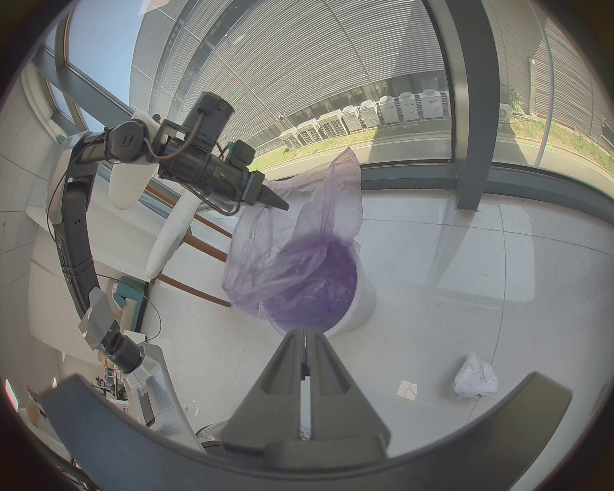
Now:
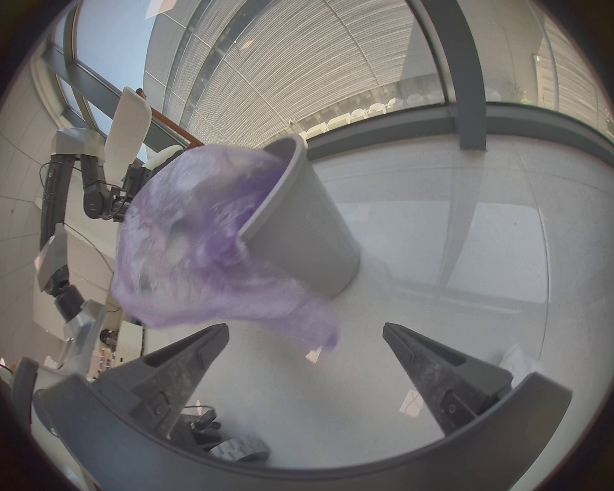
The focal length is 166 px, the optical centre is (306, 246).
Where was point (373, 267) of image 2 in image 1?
[389, 300]
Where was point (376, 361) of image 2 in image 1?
[393, 360]
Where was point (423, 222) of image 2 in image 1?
[424, 270]
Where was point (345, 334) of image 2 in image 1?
[372, 344]
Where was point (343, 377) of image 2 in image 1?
[373, 371]
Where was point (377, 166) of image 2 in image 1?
[391, 214]
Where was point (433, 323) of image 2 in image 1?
[427, 336]
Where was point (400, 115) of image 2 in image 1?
[412, 167]
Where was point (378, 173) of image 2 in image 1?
[391, 221]
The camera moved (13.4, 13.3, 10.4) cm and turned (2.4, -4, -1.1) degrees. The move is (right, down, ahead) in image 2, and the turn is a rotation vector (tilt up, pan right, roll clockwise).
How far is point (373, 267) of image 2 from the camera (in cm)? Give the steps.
Same point in image 1: (389, 300)
Lens distortion: too large to triangulate
Depth: about 29.3 cm
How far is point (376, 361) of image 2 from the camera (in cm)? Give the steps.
Same point in image 1: (393, 360)
Lens distortion: too large to triangulate
Depth: about 21.2 cm
